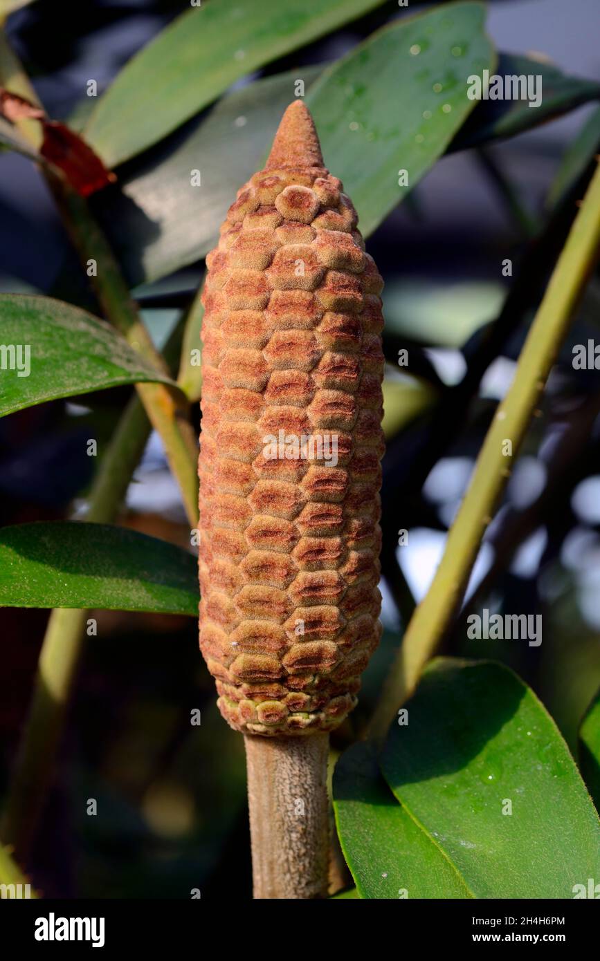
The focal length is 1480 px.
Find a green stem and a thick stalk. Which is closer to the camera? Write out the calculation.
Green stem: at (140, 339), depth: about 31.2 cm
Thick stalk: at (288, 815), depth: about 26.5 cm
Comparison: 26.5 < 31.2
Closer: thick stalk
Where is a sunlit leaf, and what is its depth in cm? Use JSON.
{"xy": [385, 836], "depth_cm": 25.9}
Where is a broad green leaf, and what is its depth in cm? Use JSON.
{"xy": [169, 193], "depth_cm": 33.8}
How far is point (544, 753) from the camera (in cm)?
26.8
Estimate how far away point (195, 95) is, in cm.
34.2
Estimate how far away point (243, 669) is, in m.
0.25
